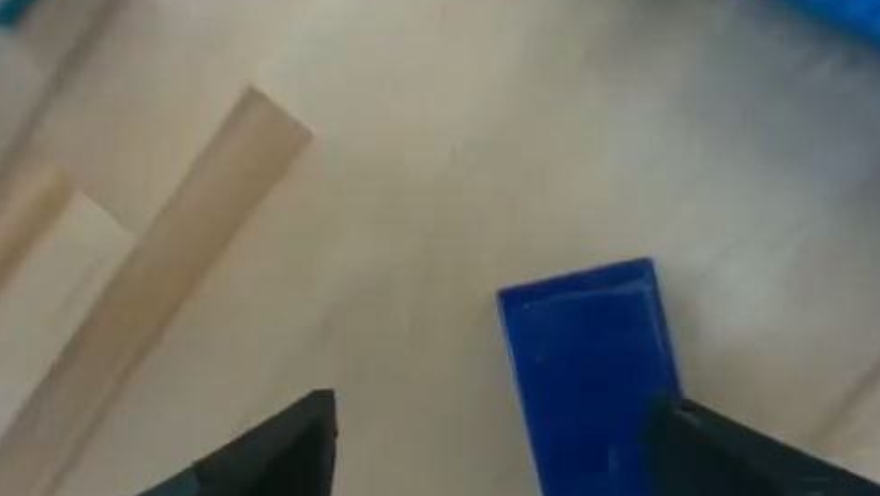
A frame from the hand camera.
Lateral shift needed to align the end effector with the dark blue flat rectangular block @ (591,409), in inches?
right 1.0 inches
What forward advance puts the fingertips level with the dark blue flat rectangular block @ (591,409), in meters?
0.024 meters
